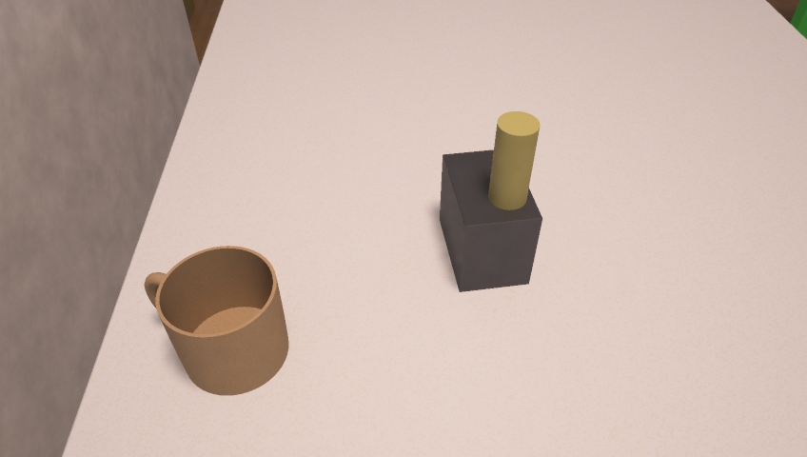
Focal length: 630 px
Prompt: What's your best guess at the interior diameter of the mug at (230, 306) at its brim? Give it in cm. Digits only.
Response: 7.6

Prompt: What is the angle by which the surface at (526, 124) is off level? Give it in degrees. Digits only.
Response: 0

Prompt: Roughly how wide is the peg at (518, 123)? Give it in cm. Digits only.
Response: 3.0

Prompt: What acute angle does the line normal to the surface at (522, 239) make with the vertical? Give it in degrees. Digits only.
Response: 90

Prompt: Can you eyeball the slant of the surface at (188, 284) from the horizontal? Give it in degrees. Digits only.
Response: 90

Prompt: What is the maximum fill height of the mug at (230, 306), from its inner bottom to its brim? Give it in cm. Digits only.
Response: 6.7

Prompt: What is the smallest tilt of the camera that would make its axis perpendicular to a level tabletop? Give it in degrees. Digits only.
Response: 45

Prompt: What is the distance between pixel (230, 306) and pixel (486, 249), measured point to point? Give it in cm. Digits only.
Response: 20.7

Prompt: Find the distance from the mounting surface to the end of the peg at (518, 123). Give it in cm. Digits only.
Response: 6.9

